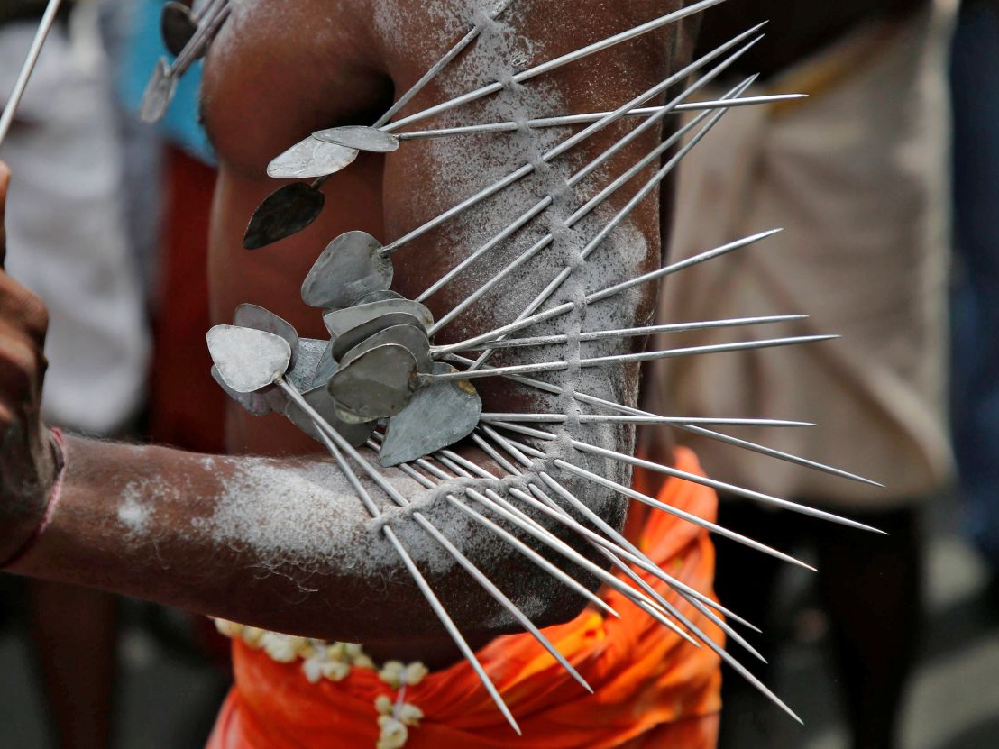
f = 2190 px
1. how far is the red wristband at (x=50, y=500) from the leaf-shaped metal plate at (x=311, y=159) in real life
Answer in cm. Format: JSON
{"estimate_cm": 21.4}
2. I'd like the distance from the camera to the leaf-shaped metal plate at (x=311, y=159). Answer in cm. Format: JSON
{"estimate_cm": 106.4}
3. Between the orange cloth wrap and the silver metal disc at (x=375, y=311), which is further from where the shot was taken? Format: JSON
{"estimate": "orange cloth wrap"}
